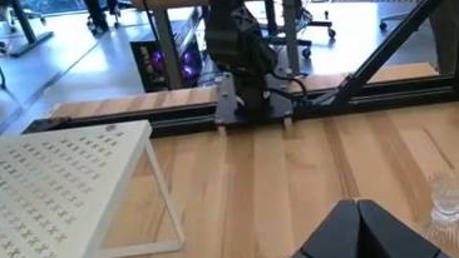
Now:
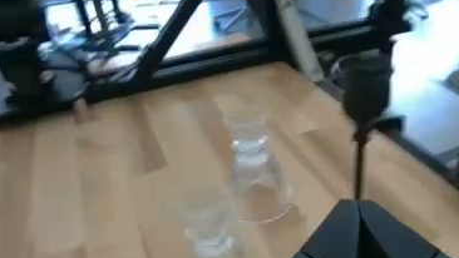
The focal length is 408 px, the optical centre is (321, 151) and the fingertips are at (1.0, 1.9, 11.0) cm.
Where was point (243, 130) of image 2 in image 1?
[447, 194]
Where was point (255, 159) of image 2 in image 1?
[450, 217]
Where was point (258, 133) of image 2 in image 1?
out of view
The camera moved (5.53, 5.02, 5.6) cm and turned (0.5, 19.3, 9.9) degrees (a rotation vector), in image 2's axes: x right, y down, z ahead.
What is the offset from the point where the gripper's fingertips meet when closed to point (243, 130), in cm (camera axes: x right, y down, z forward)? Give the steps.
In image 1: (447, 194)
Lens distortion: small
Without the rotation = (447, 194) rotated by (-0.5, -19.3, -9.9) degrees = (312, 186)
Disparity in x = 312 − 243 = 69 px
Pixels from centre = 312 − 321 = -9 px
Depth = (focal length × move right − pixels from centre × move ahead) / disparity = (408 × 5.53 − (-9) × 5.6) / 69 = (2256.24 − (-50.4)) / 69 = 2306.64 / 69 = 33.4 cm
Right of the camera = (x − centre x) × depth / focal length = (243 − 321) × 33.4 / 408 = -6.4 cm
Down from the camera = (y − centre y) × depth / focal length = (130 − 151) × 33.4 / 408 = -1.7 cm
Offset = (right, down, depth) − fingertips = (-6.4, -1.7, 33.4) − (1.0, 1.9, 11.0) = (-7.4, -3.6, 22.4) cm
If I closed now, would that point be between the fingertips? no
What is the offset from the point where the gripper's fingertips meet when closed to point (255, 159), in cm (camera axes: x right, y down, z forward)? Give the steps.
In image 1: (450, 217)
Lens distortion: small
Without the rotation = (450, 217) rotated by (-0.5, -19.3, -9.9) degrees = (318, 207)
Disparity in x = 318 − 255 = 63 px
Pixels from centre = 318 − 321 = -3 px
Depth = (focal length × move right − pixels from centre × move ahead) / disparity = (408 × 5.53 − (-3) × 5.6) / 63 = (2256.24 − (-16.8)) / 63 = 2273.04 / 63 = 36.1 cm
Right of the camera = (x − centre x) × depth / focal length = (255 − 321) × 36.1 / 408 = -5.8 cm
Down from the camera = (y − centre y) × depth / focal length = (159 − 151) × 36.1 / 408 = 0.7 cm
Offset = (right, down, depth) − fingertips = (-5.8, 0.7, 36.1) − (1.0, 1.9, 11.0) = (-6.8, -1.2, 25.1) cm
If I closed now, would that point be between the fingertips? no
